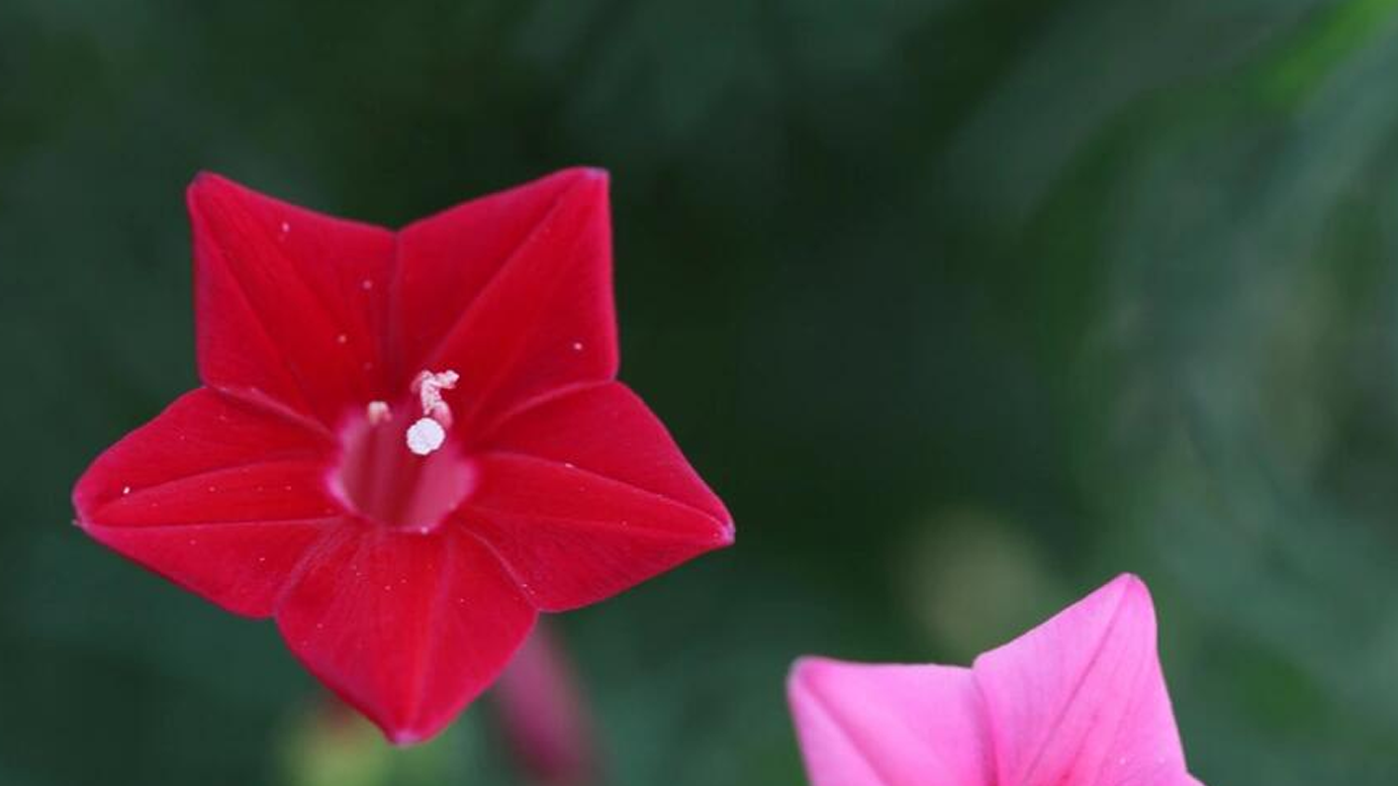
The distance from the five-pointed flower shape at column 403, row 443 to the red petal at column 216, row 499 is 1.1 centimeters.
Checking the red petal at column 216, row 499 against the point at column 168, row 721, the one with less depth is the red petal at column 216, row 499.
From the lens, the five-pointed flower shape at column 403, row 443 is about 10.8 centimeters away.
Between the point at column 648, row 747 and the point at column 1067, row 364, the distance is 2.7 centimeters.
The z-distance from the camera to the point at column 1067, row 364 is 15.5 centimeters.
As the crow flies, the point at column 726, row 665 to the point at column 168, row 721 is 2.6 centimeters.
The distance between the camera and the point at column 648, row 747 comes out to 15.5 centimeters.
